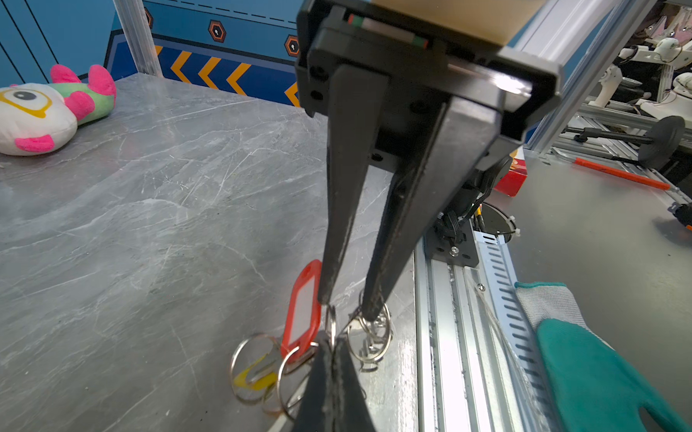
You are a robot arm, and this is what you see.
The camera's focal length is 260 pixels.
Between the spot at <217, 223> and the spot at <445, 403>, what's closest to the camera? spot at <445, 403>
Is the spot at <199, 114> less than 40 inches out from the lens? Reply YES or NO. YES
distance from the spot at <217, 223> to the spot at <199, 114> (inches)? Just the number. 12.3
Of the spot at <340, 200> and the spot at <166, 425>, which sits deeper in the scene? spot at <166, 425>
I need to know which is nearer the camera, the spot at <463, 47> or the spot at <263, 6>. spot at <463, 47>
